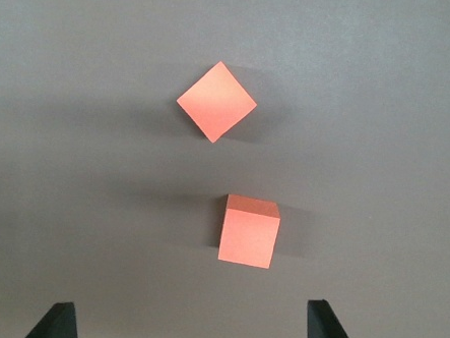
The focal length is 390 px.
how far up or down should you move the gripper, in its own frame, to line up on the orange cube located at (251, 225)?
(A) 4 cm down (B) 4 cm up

A

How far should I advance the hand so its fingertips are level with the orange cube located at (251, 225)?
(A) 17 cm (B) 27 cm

B

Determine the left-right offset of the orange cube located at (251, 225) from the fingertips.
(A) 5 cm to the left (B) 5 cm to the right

B

